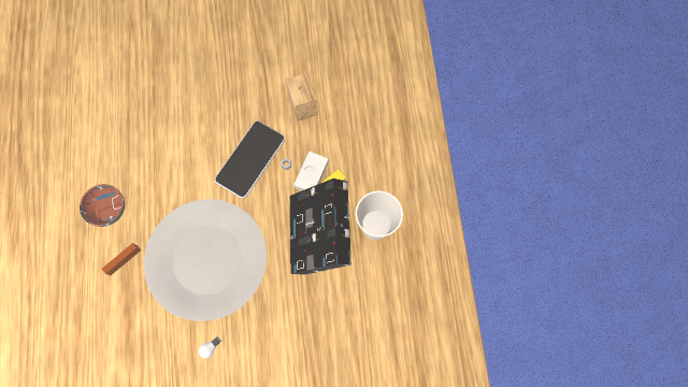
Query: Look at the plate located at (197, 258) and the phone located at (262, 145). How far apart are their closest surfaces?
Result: approx. 26 mm
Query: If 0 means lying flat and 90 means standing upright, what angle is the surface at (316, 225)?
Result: approx. 50 deg
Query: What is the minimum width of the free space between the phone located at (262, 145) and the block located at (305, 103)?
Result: approx. 43 mm
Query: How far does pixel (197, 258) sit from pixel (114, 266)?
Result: approx. 152 mm
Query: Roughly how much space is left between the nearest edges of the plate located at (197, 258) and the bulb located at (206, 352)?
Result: approx. 31 mm
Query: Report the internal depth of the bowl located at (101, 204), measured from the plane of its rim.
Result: approx. 30 mm
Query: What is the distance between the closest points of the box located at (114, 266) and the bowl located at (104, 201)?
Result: approx. 56 mm
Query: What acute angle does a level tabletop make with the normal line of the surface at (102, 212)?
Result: approx. 89 deg
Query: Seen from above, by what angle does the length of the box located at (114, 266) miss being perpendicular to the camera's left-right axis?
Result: approx. 47 deg
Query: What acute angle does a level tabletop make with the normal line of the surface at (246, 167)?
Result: approx. 90 deg
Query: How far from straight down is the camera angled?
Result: approx. 16 deg
